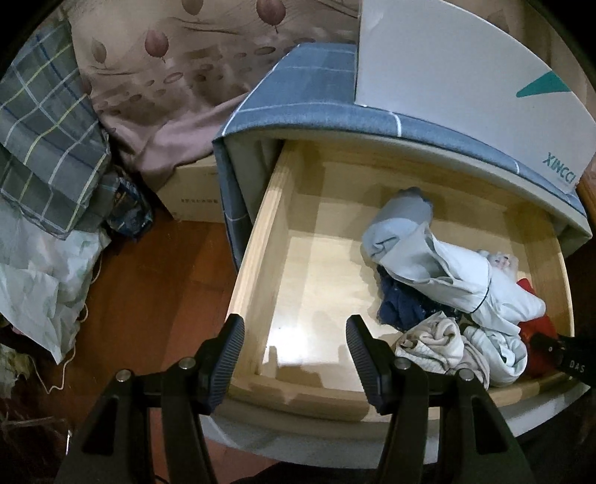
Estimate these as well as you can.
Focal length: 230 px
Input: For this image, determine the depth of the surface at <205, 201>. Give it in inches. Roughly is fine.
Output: 22
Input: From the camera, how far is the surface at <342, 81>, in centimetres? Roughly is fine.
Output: 18
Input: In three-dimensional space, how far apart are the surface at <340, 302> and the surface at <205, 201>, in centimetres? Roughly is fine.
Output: 48
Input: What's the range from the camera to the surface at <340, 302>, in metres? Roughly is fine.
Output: 0.22
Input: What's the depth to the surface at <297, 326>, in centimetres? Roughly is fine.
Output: 21
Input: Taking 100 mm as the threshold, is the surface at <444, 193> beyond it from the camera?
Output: Yes.
